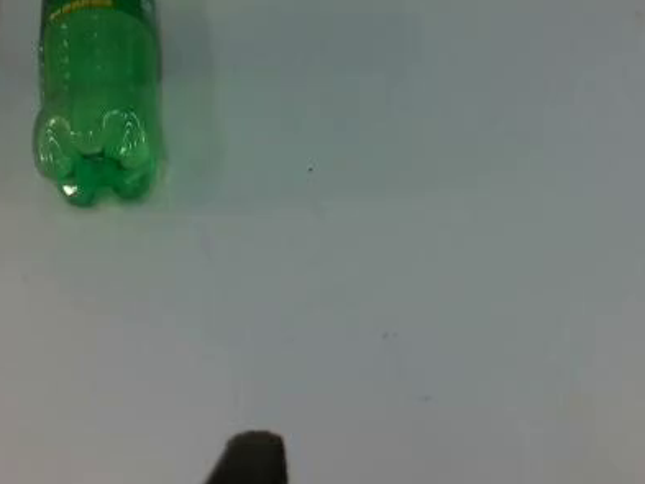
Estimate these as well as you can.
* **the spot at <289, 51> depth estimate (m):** 0.590
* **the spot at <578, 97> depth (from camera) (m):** 0.553
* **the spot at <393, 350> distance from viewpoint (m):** 0.453
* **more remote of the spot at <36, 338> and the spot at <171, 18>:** spot at <171, 18>
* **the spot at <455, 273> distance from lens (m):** 0.480
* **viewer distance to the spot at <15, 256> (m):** 0.500
